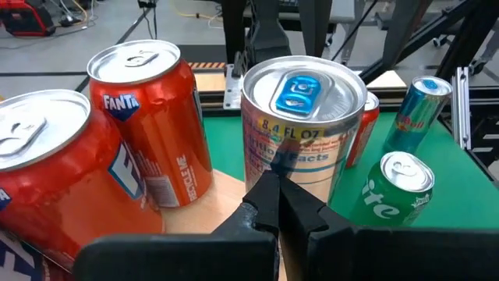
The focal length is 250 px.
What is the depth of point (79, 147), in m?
0.110
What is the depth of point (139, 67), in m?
0.147
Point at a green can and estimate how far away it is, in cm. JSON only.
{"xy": [398, 190], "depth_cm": 25.9}
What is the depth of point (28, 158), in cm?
9.9
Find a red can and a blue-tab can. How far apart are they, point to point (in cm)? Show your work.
Red can: pixel (355, 154), depth ≈ 40.5 cm
Blue-tab can: pixel (430, 90), depth ≈ 35.8 cm
Offset in the image plane ≈ 13.0 cm
Depth offset = 40.5 − 35.8 = 4.7 cm
Distance = √(offset in the image plane² + depth offset²) = √(13.0² + 4.7²) = 13.8 cm
